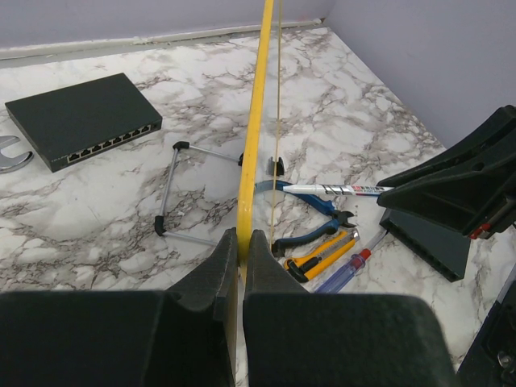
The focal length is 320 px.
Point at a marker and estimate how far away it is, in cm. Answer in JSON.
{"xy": [321, 187], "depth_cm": 28.0}
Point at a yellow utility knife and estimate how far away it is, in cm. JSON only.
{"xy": [303, 268], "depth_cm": 41.8}
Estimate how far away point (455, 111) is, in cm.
73.4
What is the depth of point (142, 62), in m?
0.531
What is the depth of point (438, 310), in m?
0.490
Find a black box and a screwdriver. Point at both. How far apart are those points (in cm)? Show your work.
Black box: pixel (70, 124), depth ≈ 39.9 cm
Screwdriver: pixel (341, 277), depth ≈ 44.0 cm
Offset across the image ≈ 41.0 cm
Depth offset = 44.0 - 39.9 = 4.1 cm
Straight-line distance = sqrt(offset across the image^2 + depth offset^2) = sqrt(41.0^2 + 4.1^2) = 41.2 cm
